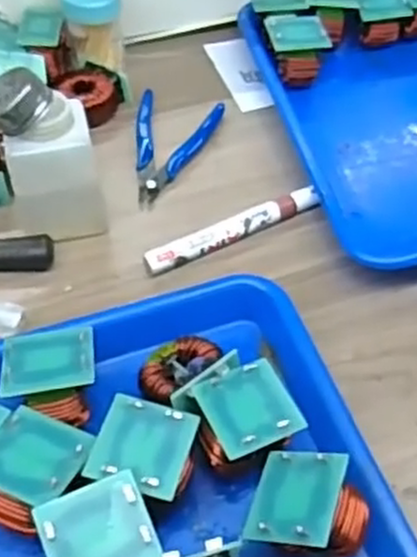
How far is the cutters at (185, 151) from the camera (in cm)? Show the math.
Opposite edges: (149, 89), (149, 205)
Physical size ≈ 8.9 cm
Apparent size = 205 − 89 = 116 px
Focal length ≈ 750 px
Depth = focal length × physical size ÷ apparent size = 750 × 8.9 ÷ 116 = 57.5 cm
